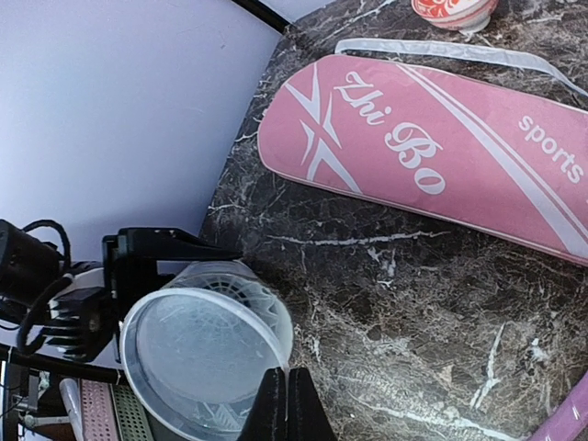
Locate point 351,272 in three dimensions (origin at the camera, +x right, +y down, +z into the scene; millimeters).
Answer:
(71, 55, 334)

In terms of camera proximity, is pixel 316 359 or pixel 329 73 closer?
pixel 316 359

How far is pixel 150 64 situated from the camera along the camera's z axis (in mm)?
600

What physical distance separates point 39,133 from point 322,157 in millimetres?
562

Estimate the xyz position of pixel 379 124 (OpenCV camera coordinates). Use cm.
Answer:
(11.4, -11.8, 35.9)

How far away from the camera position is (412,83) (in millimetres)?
328

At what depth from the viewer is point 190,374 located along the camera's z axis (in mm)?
112

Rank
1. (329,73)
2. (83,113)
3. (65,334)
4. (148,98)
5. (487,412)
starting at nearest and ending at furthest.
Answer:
(65,334) → (487,412) → (329,73) → (83,113) → (148,98)

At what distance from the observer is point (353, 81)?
40.9 centimetres

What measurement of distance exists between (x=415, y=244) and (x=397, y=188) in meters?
0.06

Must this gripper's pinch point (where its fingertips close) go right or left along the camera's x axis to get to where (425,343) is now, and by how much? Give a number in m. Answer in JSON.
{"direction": "right", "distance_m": 0.122}

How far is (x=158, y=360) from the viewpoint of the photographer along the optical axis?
0.368 feet

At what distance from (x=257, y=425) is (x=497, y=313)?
22.5 centimetres

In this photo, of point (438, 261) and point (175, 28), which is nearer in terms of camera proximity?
point (438, 261)

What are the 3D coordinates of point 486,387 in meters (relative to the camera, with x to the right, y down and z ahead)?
(0.156, 0.129, 0.187)

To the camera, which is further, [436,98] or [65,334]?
[436,98]

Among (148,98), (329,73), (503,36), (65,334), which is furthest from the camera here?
(148,98)

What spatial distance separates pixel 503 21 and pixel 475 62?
72 mm

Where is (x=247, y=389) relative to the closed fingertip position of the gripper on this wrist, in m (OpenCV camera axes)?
(-0.015, 0.011, 0.012)

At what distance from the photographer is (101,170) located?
580 millimetres

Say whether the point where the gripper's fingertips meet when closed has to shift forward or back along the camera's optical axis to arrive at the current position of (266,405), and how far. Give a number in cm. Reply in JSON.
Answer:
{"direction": "back", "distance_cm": 2.3}

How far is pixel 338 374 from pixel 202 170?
0.56 metres

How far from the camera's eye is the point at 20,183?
47.9 centimetres

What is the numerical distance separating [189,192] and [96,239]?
239 mm

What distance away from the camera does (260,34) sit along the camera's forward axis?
0.74 meters

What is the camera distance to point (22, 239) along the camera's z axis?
17.9cm

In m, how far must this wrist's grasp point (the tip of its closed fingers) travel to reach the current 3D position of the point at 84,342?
0.11
